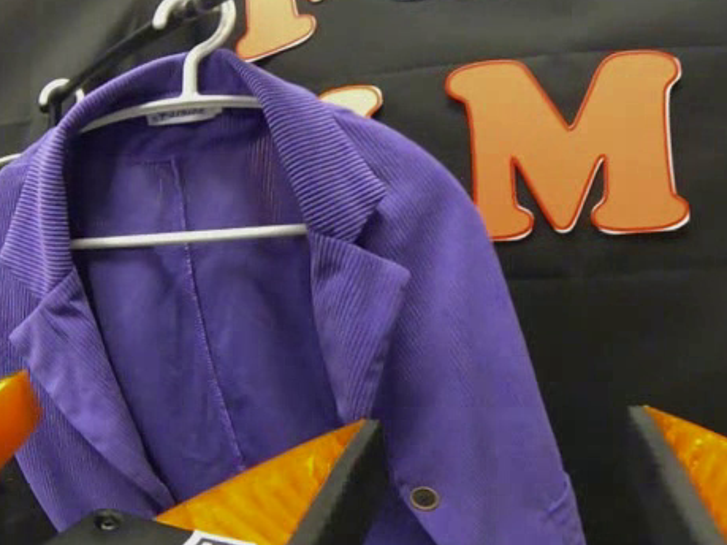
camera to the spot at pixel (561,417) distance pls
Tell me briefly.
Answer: Looking through the camera, the spot at pixel (561,417) is about 0.837 metres away.
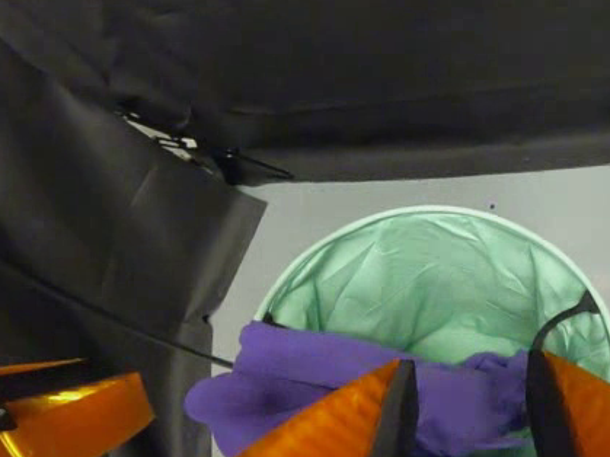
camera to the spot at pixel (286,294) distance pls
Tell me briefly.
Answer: Looking through the camera, the spot at pixel (286,294) is about 0.587 metres away.
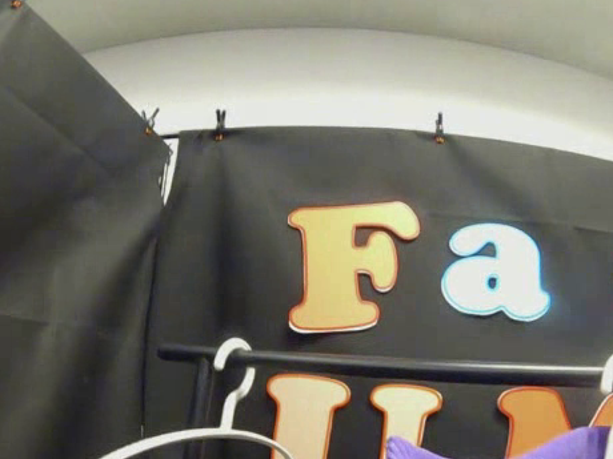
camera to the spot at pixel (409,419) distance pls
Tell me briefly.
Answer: Looking through the camera, the spot at pixel (409,419) is about 0.650 metres away.
